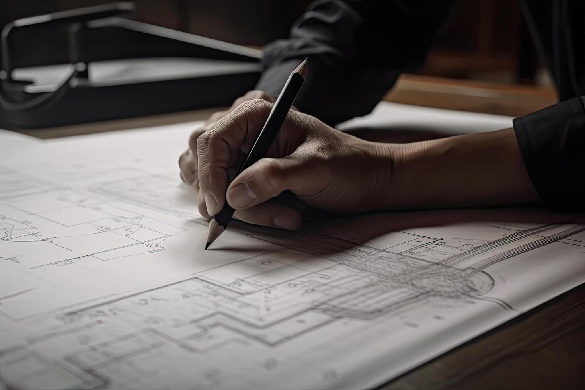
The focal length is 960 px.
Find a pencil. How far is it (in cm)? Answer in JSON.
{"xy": [261, 143], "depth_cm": 73.3}
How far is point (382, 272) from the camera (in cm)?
67.2
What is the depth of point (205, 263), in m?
0.688
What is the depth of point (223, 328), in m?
0.595
